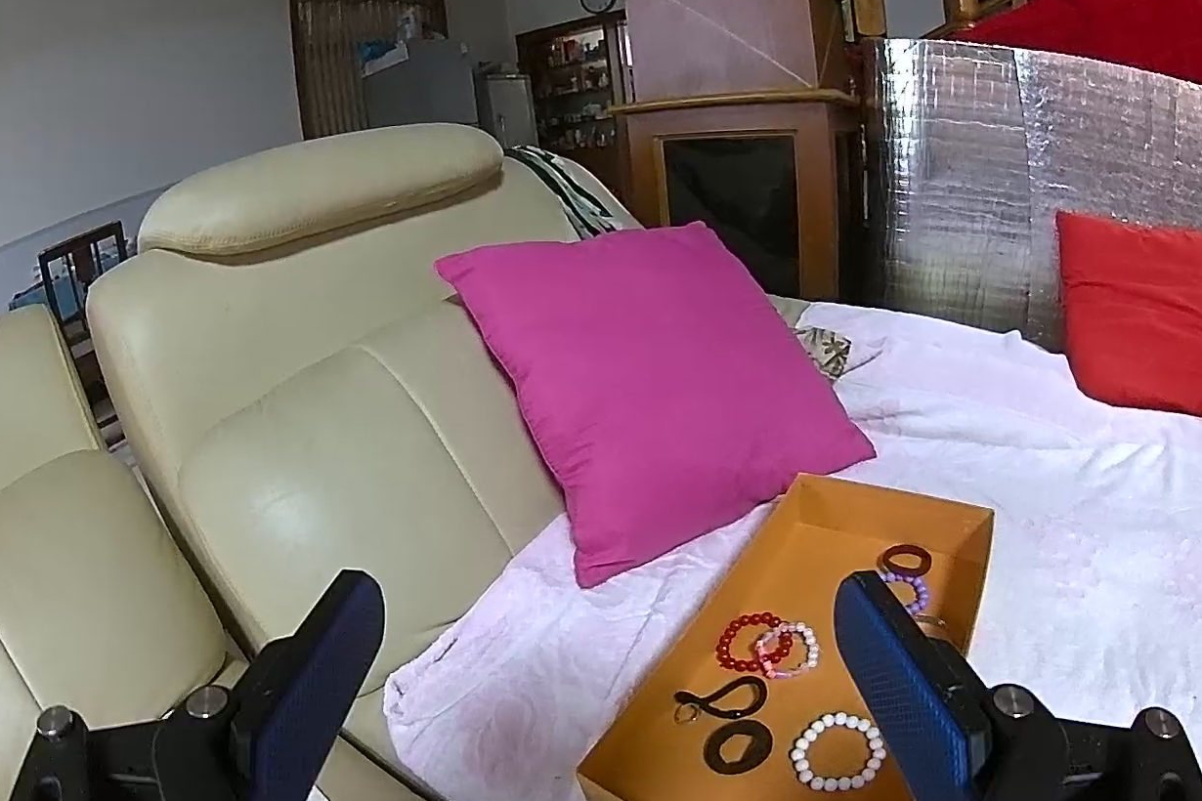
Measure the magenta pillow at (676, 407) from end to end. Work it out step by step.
Real span ≈ 33.6 cm
Edges: (598, 236), (728, 521)
Apparent span = √((728 - 598)² + (521 - 236)²) = 313 px
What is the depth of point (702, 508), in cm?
56.3
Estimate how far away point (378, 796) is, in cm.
37.4
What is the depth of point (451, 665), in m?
0.473
